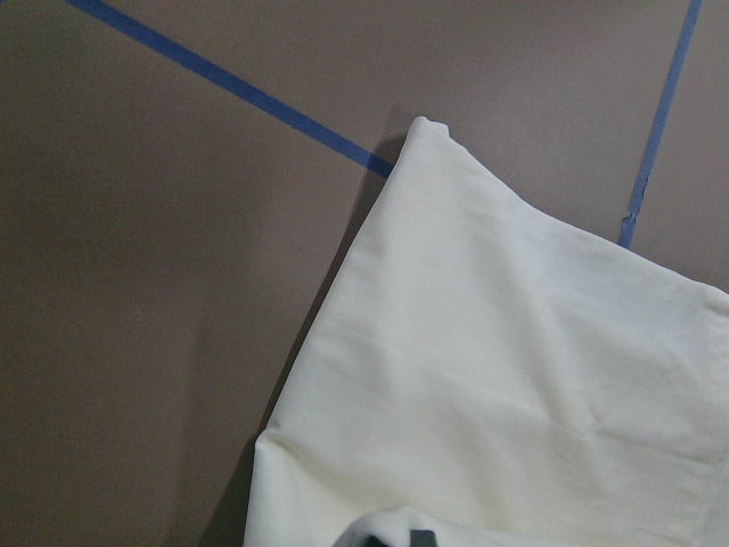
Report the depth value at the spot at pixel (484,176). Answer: 0.334 meters.
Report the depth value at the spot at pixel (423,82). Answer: 0.337 meters.
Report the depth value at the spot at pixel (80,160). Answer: 0.275 meters.
